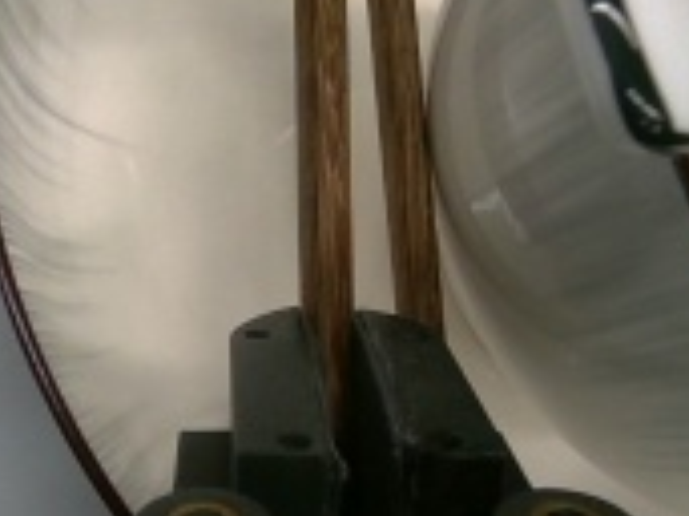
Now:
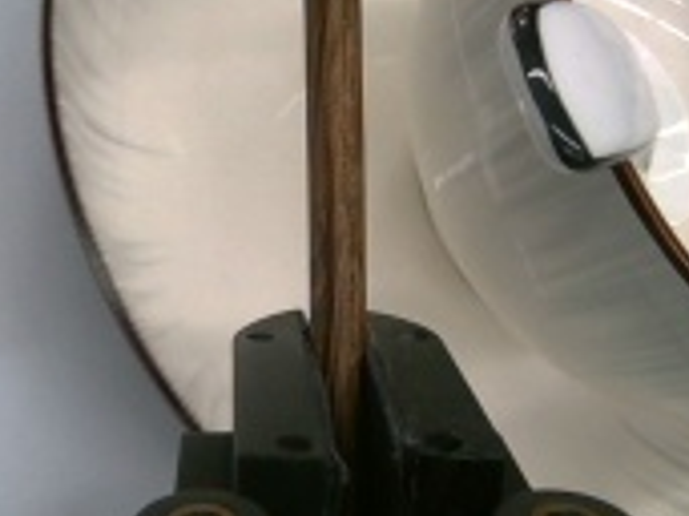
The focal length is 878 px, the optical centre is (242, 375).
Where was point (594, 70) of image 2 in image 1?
[680, 17]
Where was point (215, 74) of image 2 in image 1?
[201, 63]
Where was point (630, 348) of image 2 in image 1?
[681, 437]
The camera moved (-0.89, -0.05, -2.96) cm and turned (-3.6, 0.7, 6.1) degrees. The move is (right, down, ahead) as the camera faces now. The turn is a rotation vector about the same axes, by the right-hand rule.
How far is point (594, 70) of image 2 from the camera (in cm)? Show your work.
Same point in image 1: (680, 17)
Lens distortion: small
With the camera's turn undone = (680, 17) rotated by (3.6, -0.7, -6.1) degrees = (635, -92)
Shift in y = -92 - 70 = -162 px
Pixels from centre = -92 - 375 = -467 px
Depth = (focal length * move down - pixels from centre * move ahead) / shift = (878 * (-0.05) - (-467) * (-2.96)) / (-162) = (-43.9 - 1382.32) / (-162) = -1426.22 / (-162) = 8.8 cm
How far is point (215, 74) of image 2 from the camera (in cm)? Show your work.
Same point in image 1: (201, 63)
Lens distortion: small
With the camera's turn undone = (201, 63) rotated by (3.6, -0.7, -6.1) degrees = (152, 6)
Shift in y = 6 - 74 = -68 px
Pixels from centre = 6 - 375 = -369 px
Depth = (focal length * move down - pixels from centre * move ahead) / shift = (878 * (-0.05) - (-369) * (-2.96)) / (-68) = (-43.9 - 1092.24) / (-68) = -1136.14 / (-68) = 16.7 cm
